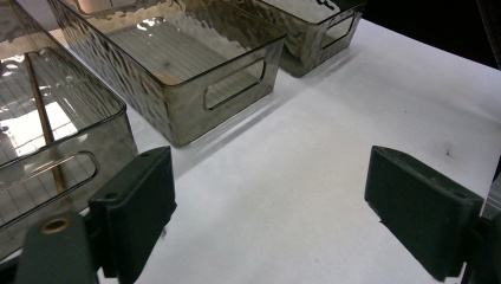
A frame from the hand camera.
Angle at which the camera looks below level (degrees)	49 deg
